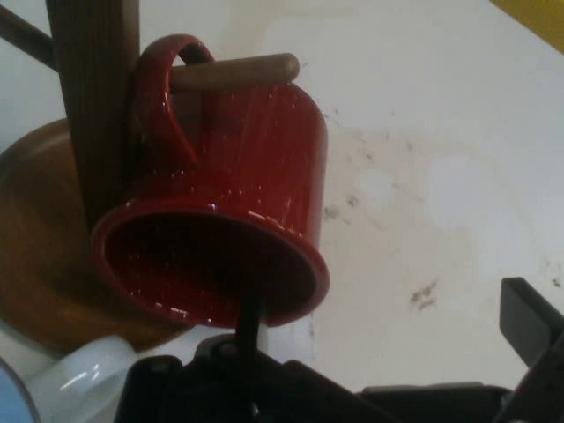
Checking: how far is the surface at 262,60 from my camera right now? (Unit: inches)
7.1 inches
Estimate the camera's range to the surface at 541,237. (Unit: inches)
15.3 inches
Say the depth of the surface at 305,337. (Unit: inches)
12.1 inches
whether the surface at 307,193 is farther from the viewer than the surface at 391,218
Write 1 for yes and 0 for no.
0
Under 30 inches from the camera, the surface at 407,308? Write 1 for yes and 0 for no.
1
